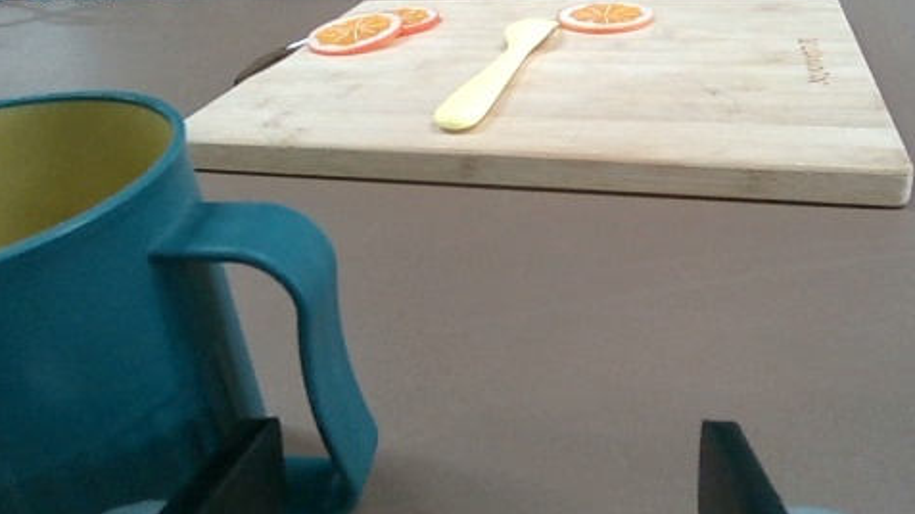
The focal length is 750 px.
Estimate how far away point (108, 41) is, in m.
0.557
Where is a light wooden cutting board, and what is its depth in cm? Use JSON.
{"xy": [743, 98], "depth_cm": 34.1}
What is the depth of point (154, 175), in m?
0.129
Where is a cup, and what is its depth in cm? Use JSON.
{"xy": [85, 373], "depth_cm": 12.2}
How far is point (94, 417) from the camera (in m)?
0.126
